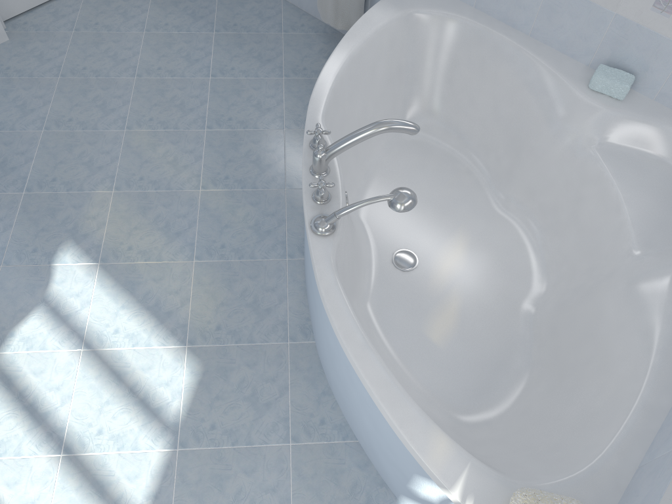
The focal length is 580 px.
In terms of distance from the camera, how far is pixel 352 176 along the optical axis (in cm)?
226

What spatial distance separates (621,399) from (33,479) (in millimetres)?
1614

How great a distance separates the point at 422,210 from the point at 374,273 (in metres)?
0.35

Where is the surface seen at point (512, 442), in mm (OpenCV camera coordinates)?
(497, 538, 1641)

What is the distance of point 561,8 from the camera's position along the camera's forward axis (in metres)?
2.06

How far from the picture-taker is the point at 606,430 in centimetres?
140

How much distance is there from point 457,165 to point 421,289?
0.63 meters

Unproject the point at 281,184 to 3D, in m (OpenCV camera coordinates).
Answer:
(-0.22, -0.27, 2.32)

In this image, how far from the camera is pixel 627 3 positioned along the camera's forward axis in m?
1.90

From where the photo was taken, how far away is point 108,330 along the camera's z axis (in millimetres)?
1924

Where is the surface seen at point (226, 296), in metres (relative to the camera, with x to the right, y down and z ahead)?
(-0.38, 0.15, 2.02)

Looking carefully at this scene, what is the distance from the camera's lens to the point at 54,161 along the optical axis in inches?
91.4

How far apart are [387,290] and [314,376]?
1.32ft

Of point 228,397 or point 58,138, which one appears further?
point 58,138

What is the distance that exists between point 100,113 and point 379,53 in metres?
1.21

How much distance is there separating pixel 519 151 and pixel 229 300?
1.22 metres

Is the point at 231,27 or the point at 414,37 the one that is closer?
the point at 414,37

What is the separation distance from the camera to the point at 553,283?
206cm

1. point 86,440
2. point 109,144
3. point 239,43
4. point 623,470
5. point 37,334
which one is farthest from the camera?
point 239,43

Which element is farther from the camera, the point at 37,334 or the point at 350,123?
the point at 350,123

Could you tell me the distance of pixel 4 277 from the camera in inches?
79.3

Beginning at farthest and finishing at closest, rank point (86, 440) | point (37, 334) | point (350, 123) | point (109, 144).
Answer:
1. point (109, 144)
2. point (350, 123)
3. point (37, 334)
4. point (86, 440)

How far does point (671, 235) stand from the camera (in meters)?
1.81
